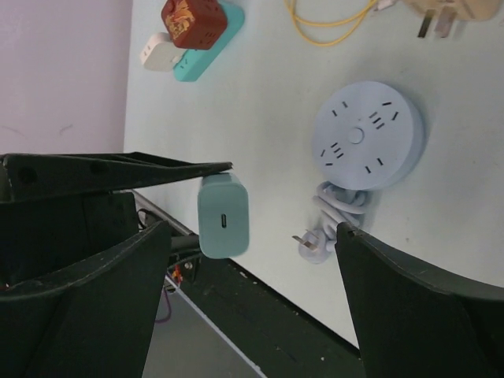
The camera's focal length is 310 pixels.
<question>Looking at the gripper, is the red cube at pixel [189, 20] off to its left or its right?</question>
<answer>left</answer>
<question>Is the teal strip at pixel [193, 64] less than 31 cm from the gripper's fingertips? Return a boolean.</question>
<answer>False</answer>
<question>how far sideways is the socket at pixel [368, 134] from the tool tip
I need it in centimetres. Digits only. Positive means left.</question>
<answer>-10.2</answer>
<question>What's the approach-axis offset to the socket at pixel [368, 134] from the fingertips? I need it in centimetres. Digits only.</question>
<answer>13.2</answer>
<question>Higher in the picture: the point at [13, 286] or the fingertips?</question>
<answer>The fingertips</answer>
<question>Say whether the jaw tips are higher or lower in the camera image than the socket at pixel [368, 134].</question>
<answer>Lower</answer>
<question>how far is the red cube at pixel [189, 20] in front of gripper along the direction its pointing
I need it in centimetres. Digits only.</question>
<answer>31.0</answer>
